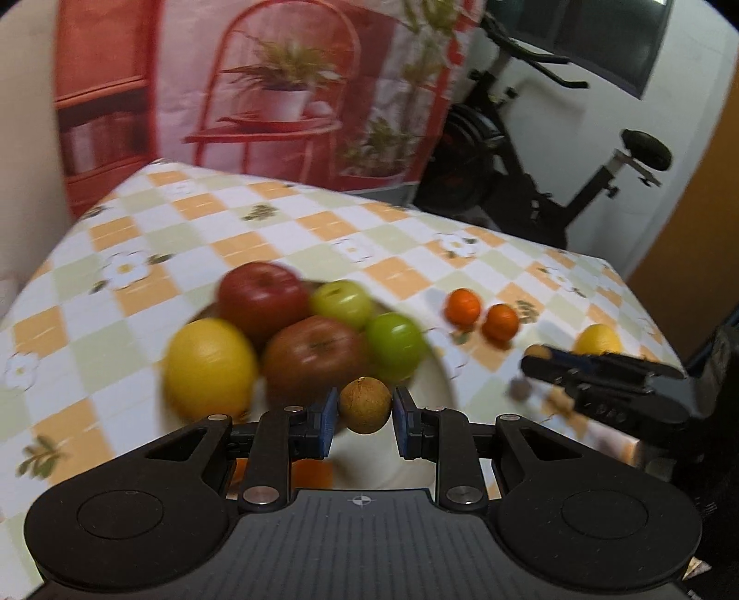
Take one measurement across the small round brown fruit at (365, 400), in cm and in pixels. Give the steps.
Real size: about 2.5 cm
Edges: (363, 434), (367, 377)
Apparent size = sqrt((367 - 363)^2 + (434 - 377)^2) = 57 px
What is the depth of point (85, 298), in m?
0.232
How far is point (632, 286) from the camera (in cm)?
74.5
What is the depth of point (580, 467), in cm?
6.1
